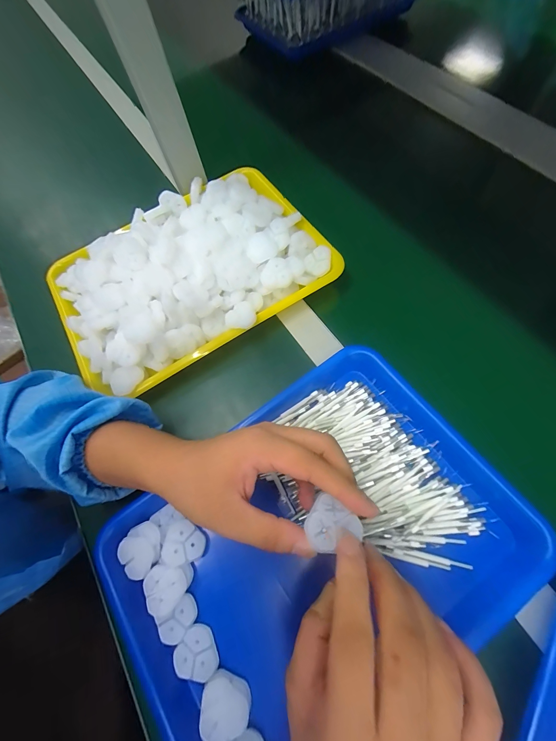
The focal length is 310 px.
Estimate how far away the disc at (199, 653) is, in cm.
25.4
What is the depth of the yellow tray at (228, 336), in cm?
38.3
